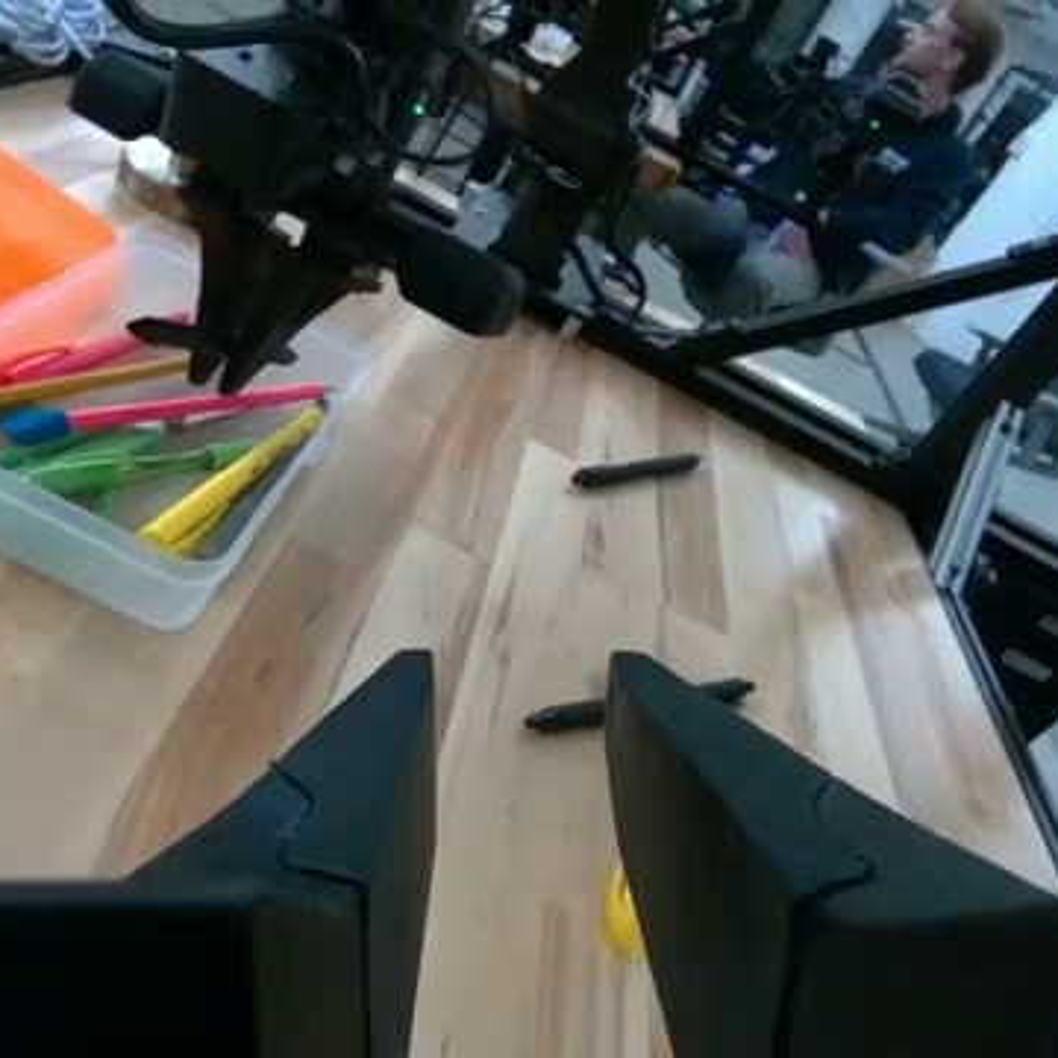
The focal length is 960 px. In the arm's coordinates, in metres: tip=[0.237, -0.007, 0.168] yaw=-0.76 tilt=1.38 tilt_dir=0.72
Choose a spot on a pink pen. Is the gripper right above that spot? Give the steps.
Pink pen: at (39, 424)
Spot straight below the gripper: below the image
Gap right in the image ≈ -0.114 m
Gap up in the image ≈ 0.233 m
Image right, in the arm's axes = (cos(yaw), sin(yaw)) = (cos(-0.76), sin(-0.76)) = (0.725, -0.689)
Image up, in the arm's axes = (-sin(yaw), cos(yaw)) = (0.689, 0.725)
Move = gap right × image right + gap up × image up = -0.114 × (0.725, -0.689) + 0.233 × (0.689, 0.725) = (0.078, 0.247) m
New position = tip + move = (0.237, -0.007) + (0.078, 0.247) = (0.315, 0.240) m
Length of the move = √(0.078² + 0.247²) = 0.259 m
Lined up (within 0.02 m)? 0.259 ≥ 0.02, so no
